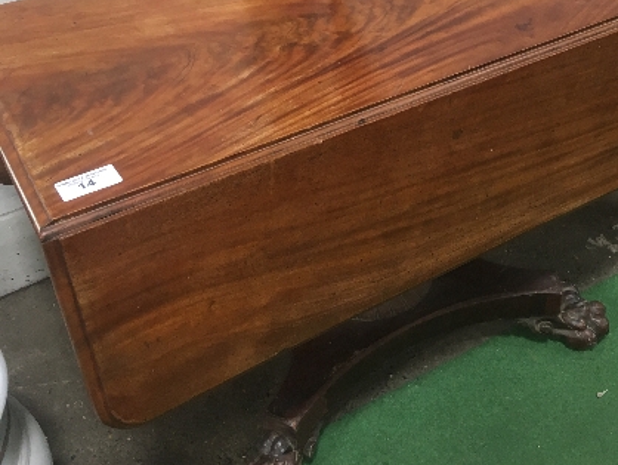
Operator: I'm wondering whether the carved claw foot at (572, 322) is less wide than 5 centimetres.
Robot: No
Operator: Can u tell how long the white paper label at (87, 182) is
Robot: 8 centimetres
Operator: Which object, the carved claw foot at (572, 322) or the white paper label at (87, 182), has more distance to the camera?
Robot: The carved claw foot
